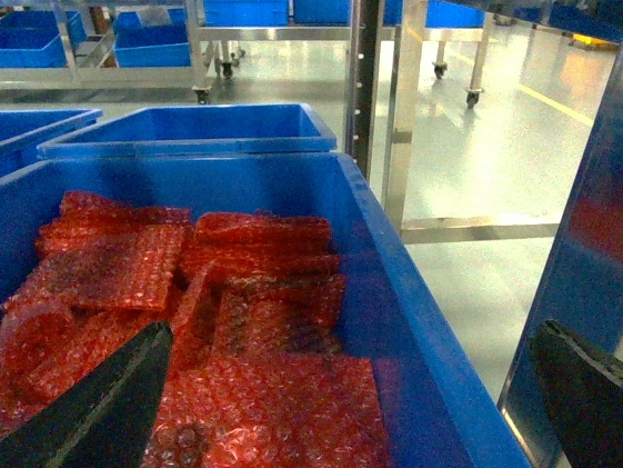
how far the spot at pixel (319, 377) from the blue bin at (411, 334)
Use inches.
3.3 inches
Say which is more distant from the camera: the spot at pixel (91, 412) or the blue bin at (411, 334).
The blue bin at (411, 334)
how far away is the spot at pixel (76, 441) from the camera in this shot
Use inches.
2.6 inches
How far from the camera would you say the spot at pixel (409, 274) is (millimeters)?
241 millimeters
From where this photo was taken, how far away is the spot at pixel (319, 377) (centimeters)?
26.0 centimeters
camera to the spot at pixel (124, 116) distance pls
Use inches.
30.8 inches
